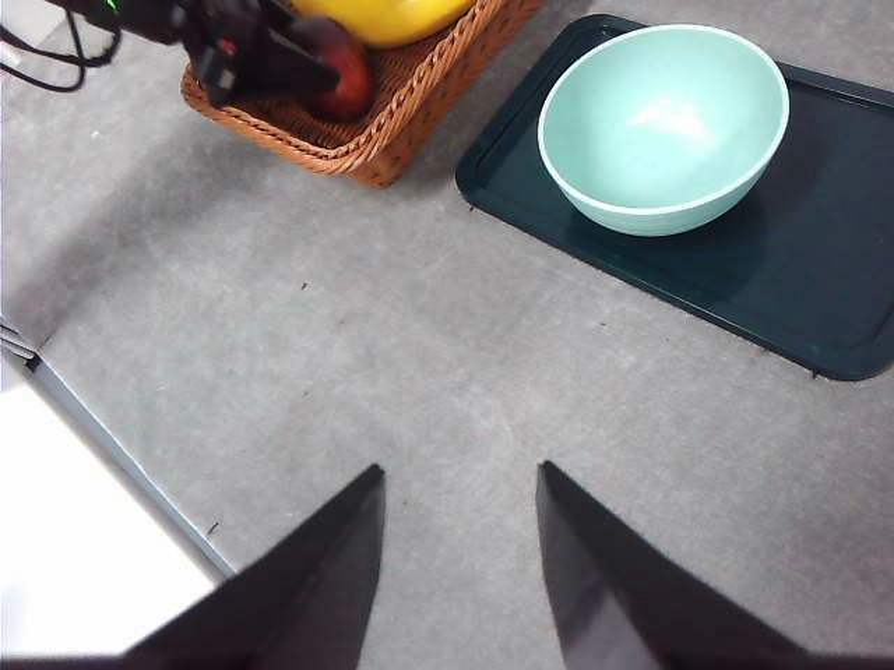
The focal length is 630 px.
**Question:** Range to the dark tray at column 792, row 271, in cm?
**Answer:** 32.2 centimetres

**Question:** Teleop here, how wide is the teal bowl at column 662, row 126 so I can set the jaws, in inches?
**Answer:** 4.8 inches

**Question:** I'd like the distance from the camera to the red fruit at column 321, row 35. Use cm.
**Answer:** 40.9 centimetres

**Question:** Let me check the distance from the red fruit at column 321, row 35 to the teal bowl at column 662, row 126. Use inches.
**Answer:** 8.8 inches

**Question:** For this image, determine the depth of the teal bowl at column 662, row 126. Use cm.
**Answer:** 37.1 centimetres

